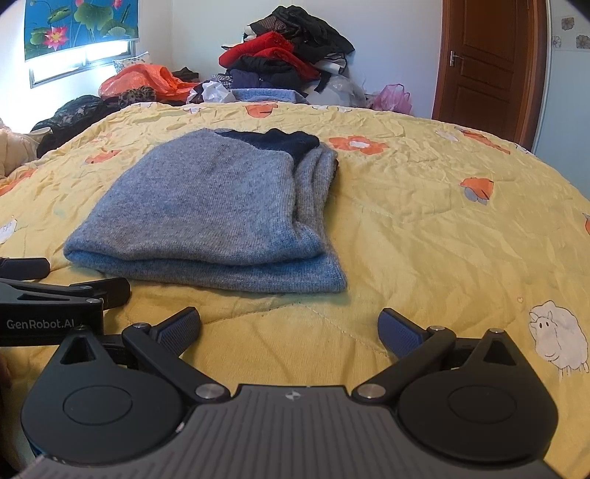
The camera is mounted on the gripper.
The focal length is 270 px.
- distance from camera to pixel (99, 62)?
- 148 cm.
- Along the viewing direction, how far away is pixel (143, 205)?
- 19 cm.
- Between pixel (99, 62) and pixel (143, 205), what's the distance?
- 250 cm.
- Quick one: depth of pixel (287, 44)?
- 146 cm.
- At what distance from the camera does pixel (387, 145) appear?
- 41 cm.
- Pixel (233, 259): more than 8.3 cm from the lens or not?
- Yes.
